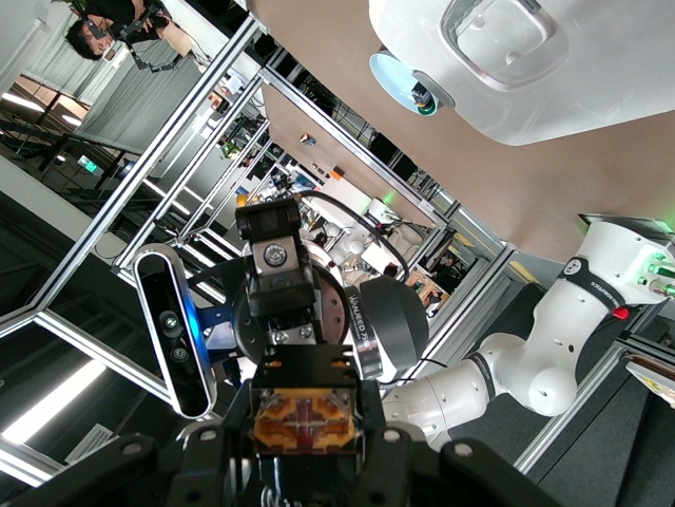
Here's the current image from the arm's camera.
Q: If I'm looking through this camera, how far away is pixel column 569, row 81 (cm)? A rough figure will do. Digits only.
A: 32
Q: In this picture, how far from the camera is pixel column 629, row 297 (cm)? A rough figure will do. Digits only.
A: 78
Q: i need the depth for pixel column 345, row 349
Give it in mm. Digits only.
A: 165
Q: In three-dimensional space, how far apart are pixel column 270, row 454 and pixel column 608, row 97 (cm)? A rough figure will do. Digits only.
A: 34
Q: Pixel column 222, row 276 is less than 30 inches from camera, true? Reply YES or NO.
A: YES
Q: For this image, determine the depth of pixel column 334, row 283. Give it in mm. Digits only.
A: 293
